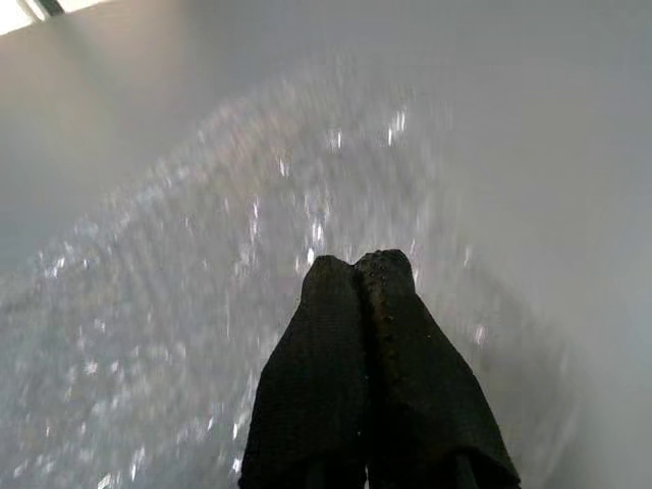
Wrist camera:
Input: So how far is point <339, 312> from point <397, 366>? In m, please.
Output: 0.013 m.
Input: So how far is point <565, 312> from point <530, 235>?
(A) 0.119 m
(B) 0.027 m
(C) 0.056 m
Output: B
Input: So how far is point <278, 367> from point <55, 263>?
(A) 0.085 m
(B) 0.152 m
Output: B
